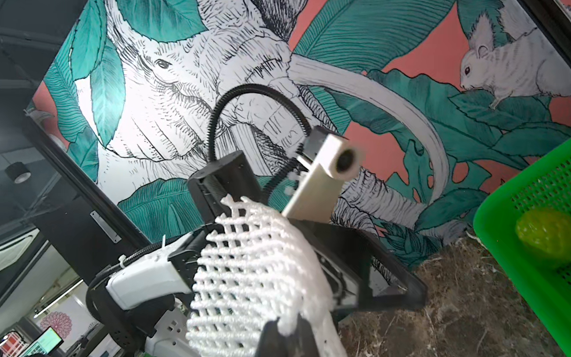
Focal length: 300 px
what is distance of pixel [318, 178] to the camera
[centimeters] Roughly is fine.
26 centimeters.
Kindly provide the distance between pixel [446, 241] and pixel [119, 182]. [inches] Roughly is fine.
~33 inches
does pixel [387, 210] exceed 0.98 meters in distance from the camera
no
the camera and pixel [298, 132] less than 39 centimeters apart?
no
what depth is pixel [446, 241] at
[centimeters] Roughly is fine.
70 centimeters from the camera.
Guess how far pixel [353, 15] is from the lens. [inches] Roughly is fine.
23 inches, roughly.
